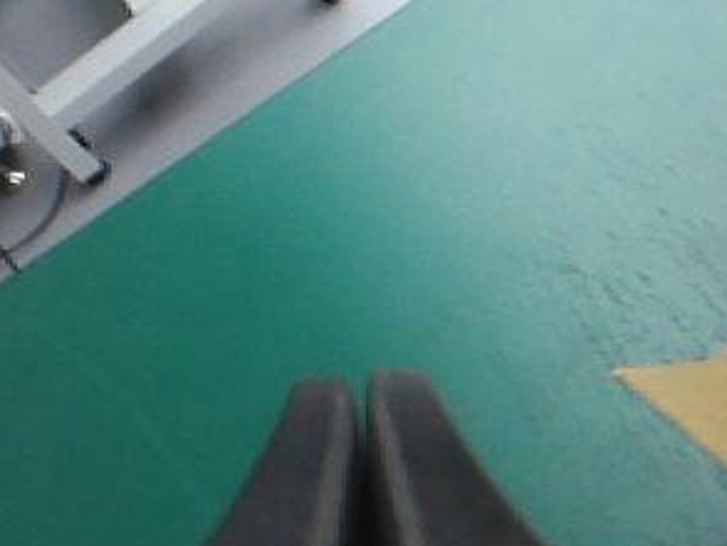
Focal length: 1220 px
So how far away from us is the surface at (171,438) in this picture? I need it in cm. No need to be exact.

62 centimetres

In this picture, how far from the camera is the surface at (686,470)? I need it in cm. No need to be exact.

49 centimetres

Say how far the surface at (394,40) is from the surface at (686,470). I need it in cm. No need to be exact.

33 centimetres

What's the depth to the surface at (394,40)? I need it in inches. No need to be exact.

28 inches

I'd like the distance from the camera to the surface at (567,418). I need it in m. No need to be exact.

0.53 metres

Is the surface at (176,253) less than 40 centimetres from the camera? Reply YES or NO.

NO

